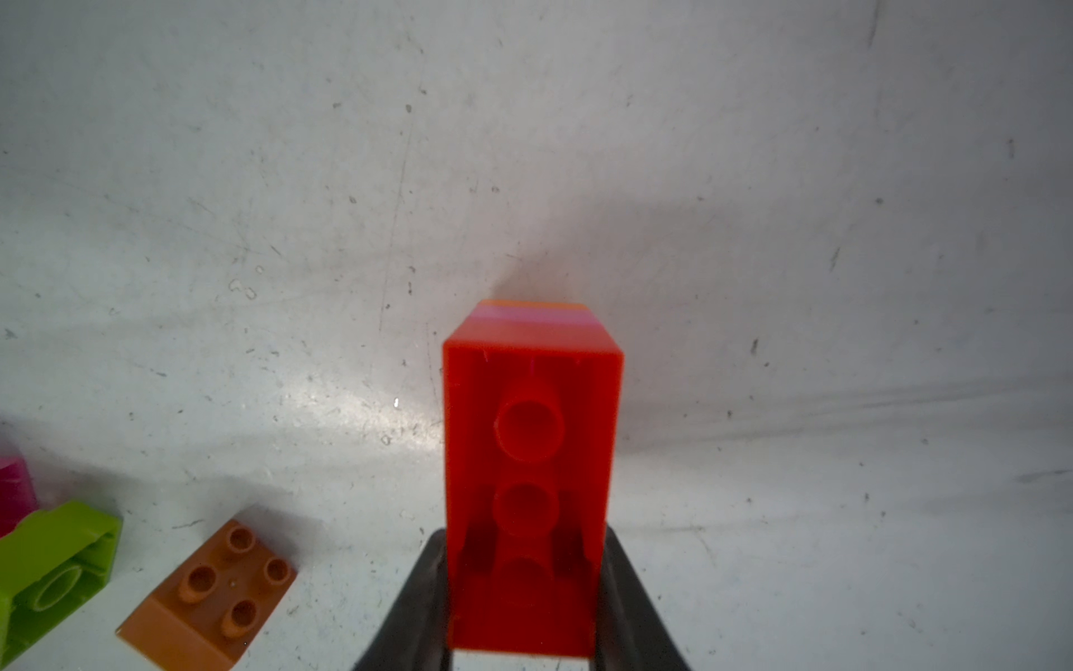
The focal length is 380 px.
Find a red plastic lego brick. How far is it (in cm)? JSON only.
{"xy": [534, 602], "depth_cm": 7.5}
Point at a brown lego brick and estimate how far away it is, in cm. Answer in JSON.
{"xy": [195, 623], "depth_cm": 11.0}
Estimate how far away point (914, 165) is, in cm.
10.6
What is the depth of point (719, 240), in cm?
11.1
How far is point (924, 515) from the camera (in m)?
0.128
